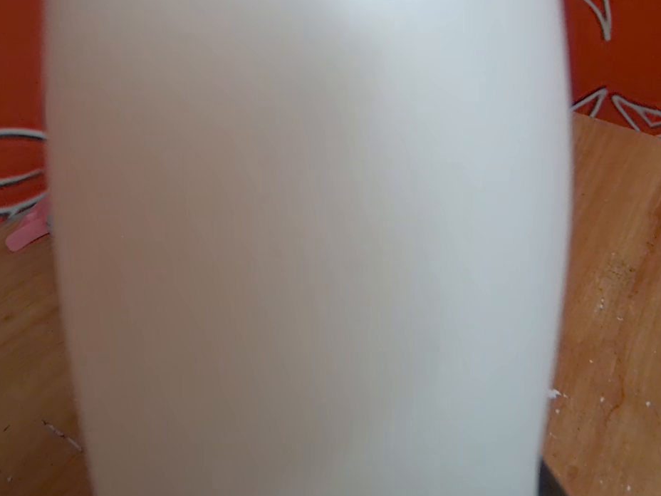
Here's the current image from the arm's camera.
From where the camera stands, is the spot at (588,440) or the spot at (657,13) closer? Answer in JSON.
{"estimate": "spot at (588,440)"}
Verify: the spot at (60,408) has smaller depth from the camera than the spot at (23,26). Answer in JSON.
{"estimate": true}
Compute the depth of the spot at (17,348) in camera coordinates. In inches, please. Answer in JSON.
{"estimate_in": 13.1}
The spot at (21,483) is less than 6 in from camera, true? Answer in JSON.
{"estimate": false}
Give me the range from the camera to the spot at (3,460). In inches, please. Answer in JSON.
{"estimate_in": 11.2}
How long would a straight line from the spot at (60,408) to the spot at (3,460) be? In inches, please. Answer in JSON.
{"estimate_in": 1.2}
